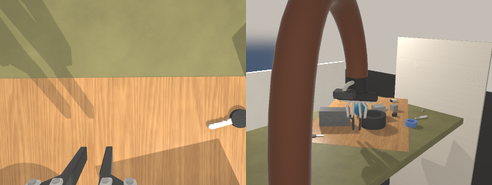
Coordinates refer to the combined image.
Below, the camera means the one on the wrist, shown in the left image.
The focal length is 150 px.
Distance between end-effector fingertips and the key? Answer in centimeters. Estimated at 15.2 centimeters.
